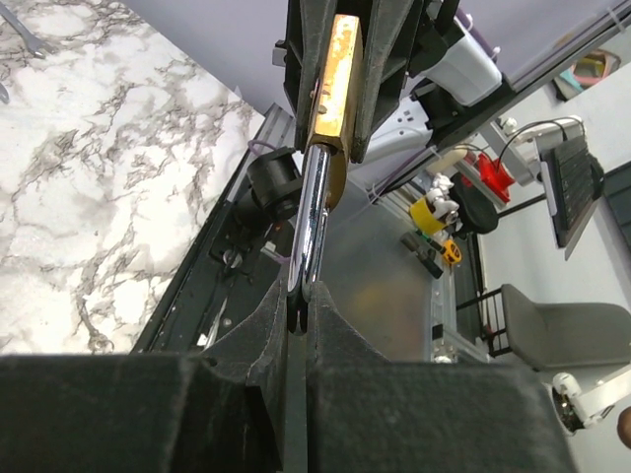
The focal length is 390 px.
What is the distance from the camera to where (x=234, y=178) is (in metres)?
0.66

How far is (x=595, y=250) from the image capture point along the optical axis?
218.3cm

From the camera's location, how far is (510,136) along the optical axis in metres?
0.78

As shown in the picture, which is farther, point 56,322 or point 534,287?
point 534,287

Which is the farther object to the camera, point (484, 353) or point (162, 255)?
point (484, 353)

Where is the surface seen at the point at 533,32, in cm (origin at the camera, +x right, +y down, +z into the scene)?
(34.8, -33.8, 61.6)

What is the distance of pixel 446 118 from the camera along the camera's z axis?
21.09 inches

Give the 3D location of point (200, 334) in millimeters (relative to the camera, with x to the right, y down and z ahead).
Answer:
(-152, 121, 500)

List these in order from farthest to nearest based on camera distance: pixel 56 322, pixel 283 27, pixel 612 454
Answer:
pixel 612 454
pixel 283 27
pixel 56 322

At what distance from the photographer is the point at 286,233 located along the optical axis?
67.7 cm

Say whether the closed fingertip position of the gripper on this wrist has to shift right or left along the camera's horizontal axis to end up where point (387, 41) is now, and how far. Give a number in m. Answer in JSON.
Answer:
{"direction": "right", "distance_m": 0.036}

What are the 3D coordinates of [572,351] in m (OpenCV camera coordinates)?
(1.260, 0.545, 1.893)

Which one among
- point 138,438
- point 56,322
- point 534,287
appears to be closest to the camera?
point 138,438

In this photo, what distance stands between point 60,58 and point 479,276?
2771mm

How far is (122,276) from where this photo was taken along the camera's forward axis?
47.0 cm

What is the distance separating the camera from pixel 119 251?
1.576 feet

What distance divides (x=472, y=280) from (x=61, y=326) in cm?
270.8

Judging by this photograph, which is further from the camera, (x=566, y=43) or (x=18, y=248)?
(x=566, y=43)

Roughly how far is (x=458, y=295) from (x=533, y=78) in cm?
204.9

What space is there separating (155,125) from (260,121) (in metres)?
0.23

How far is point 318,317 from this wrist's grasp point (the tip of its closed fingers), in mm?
47

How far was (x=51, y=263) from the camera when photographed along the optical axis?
0.43m

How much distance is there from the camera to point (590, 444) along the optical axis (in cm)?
180.6

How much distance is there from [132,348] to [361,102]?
0.41m

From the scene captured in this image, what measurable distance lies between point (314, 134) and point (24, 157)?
48.7 cm

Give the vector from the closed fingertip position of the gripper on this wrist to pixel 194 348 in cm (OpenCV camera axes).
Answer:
(-15.1, 11.7, 34.0)

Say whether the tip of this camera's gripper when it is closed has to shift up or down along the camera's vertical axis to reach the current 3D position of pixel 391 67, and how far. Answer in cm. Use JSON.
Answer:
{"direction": "up", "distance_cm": 10.5}
